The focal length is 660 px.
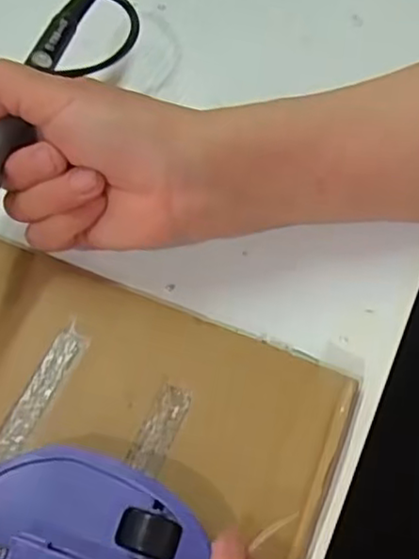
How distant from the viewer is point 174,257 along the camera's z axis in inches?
12.71

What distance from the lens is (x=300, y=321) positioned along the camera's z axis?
309 mm

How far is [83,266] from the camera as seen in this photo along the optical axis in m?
0.322

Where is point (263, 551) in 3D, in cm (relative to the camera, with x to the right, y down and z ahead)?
(2.1, 10.4, 26.0)

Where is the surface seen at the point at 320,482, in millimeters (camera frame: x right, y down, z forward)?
(45, 82, 271)

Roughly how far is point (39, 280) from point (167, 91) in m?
0.136

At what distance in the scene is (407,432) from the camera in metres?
0.482

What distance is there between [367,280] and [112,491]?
152 millimetres

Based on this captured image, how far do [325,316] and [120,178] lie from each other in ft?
0.377

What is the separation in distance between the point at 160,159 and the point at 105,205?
1.43 inches

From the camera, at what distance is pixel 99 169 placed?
277mm

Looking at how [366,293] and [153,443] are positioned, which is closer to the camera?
[153,443]

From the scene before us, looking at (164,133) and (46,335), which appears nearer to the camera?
(164,133)

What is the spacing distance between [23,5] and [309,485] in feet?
1.052

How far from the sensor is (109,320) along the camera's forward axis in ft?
0.990

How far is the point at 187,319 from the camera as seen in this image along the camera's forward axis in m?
0.303

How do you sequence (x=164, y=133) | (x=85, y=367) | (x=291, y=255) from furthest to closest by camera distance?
(x=291, y=255) → (x=85, y=367) → (x=164, y=133)

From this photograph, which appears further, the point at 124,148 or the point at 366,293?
the point at 366,293

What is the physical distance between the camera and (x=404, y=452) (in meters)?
0.483

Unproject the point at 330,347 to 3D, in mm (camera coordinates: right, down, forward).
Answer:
(55, 31, 302)

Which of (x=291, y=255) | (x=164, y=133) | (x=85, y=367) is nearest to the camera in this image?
(x=164, y=133)

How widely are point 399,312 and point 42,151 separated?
177 mm

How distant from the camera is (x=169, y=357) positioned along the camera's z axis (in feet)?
0.962
